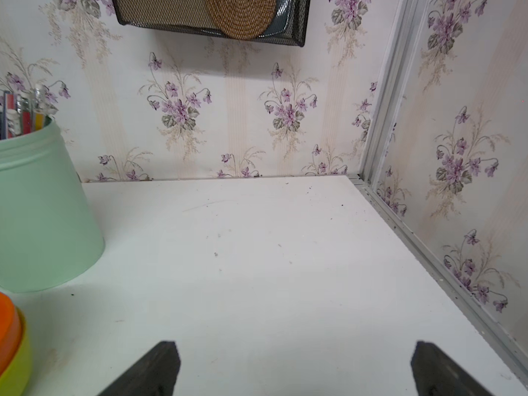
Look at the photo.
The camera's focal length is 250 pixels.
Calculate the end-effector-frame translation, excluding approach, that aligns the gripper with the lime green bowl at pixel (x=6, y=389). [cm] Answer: Slide 18.7 cm to the left and 8.1 cm down.
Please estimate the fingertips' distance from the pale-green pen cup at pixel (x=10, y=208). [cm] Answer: 29.6 cm away.
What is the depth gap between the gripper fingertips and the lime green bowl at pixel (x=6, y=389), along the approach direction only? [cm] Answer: It's 3.4 cm.
